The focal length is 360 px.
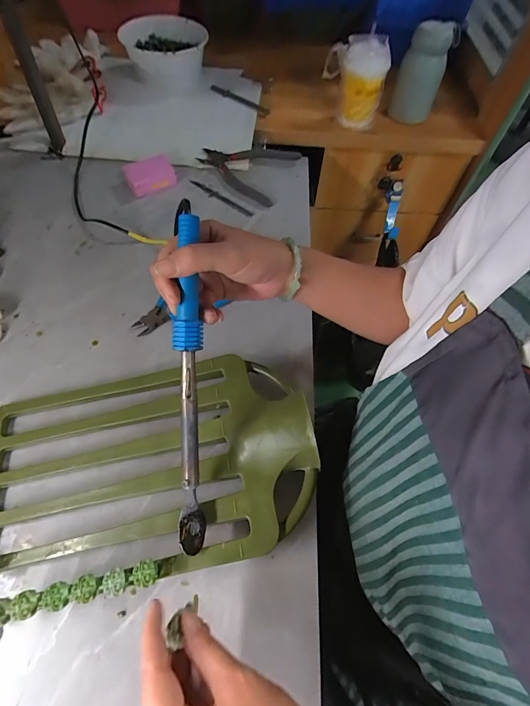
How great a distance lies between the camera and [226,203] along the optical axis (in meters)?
0.608

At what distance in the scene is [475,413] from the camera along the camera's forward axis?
0.738 ft

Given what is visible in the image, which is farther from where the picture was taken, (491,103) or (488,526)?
(491,103)

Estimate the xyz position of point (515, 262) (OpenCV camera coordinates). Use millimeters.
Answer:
(159, -58, 231)

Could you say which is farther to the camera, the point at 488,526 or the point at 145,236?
the point at 145,236

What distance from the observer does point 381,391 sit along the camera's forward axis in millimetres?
317

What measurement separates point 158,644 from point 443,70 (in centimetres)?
88.3

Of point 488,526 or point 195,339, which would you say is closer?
point 488,526

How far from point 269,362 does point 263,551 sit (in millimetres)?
210

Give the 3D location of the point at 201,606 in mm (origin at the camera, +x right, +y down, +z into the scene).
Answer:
(-57, 227, 326)

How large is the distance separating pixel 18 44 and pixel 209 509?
732mm

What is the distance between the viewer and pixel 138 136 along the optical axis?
0.794 metres

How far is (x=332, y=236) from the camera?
0.906m

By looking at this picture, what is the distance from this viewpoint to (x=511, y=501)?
0.661 feet

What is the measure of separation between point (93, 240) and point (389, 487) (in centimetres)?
53.6

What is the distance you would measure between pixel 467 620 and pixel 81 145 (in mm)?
848

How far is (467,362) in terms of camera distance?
0.237 meters

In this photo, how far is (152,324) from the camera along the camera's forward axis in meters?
0.470

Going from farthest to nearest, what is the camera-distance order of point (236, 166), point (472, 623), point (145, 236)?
point (236, 166), point (145, 236), point (472, 623)

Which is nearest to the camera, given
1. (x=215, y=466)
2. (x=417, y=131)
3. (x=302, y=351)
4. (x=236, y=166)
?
(x=215, y=466)

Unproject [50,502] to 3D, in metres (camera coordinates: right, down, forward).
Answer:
(-0.207, 0.144, 0.350)

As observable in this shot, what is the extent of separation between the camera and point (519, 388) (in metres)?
0.207

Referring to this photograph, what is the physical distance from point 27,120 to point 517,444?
903 millimetres
